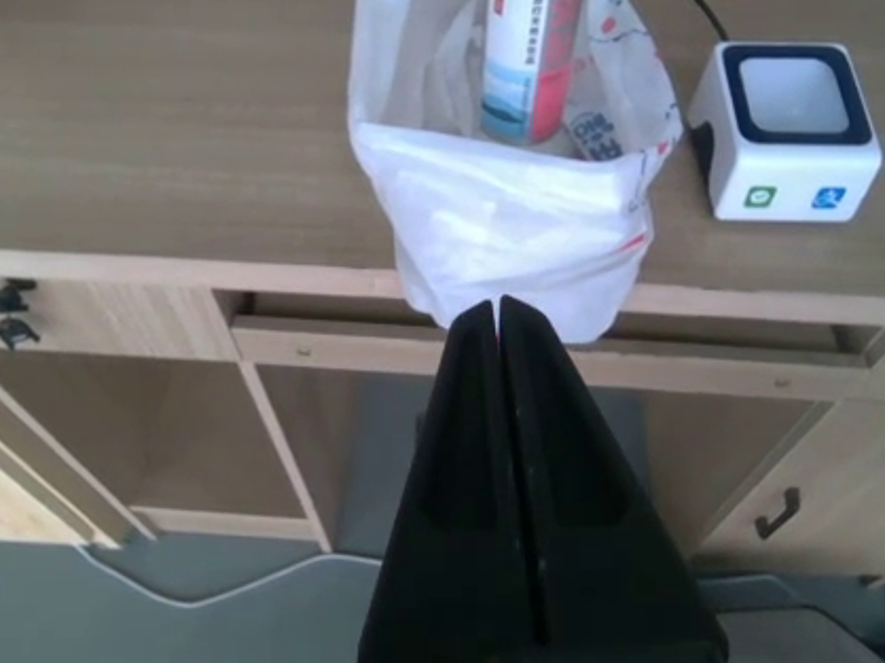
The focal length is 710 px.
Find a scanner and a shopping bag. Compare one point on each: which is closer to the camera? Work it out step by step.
Scanner: pixel (790, 132), depth ≈ 45.0 cm
Shopping bag: pixel (490, 212), depth ≈ 37.5 cm
Compare the depths: 37.5 < 45.0
Closer to the camera: shopping bag
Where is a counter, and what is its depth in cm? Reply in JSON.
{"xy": [68, 151], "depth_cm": 52.7}
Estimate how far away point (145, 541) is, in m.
1.095
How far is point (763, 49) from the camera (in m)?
0.482
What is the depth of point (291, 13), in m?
0.631
